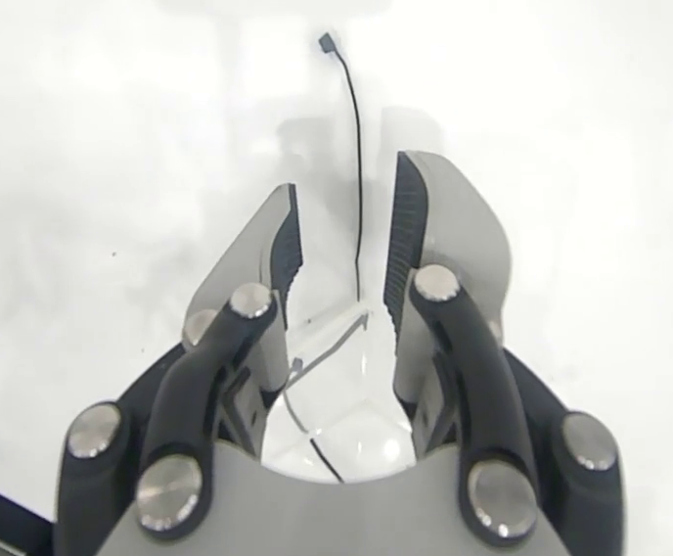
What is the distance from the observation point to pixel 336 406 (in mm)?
212

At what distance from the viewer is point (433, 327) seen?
0.271ft

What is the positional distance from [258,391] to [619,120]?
126 mm

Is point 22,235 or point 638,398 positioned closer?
point 22,235

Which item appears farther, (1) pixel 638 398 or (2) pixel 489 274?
(1) pixel 638 398

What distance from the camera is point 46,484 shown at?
0.27 meters

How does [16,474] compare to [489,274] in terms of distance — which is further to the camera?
[16,474]

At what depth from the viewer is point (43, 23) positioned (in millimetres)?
115

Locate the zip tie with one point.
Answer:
(360, 185)

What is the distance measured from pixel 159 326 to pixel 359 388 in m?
0.09

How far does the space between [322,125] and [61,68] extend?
8.2 centimetres

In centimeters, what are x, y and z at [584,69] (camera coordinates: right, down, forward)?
(7.2, -6.0, 11.4)

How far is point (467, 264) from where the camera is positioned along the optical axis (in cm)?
9.2

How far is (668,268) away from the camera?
0.15m

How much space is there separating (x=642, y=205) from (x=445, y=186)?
8.6cm

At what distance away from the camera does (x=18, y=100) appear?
13.1 centimetres

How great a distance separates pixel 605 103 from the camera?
12.0 centimetres

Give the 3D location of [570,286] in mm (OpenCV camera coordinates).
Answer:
(86, 1, 163)
